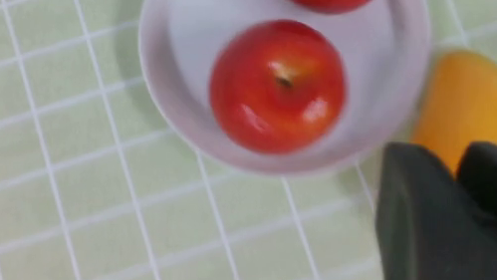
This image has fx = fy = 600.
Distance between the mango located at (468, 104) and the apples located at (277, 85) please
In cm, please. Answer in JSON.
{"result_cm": 10.9}
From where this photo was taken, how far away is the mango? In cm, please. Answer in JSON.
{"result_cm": 33.9}
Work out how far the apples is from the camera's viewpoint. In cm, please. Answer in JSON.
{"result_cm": 33.1}
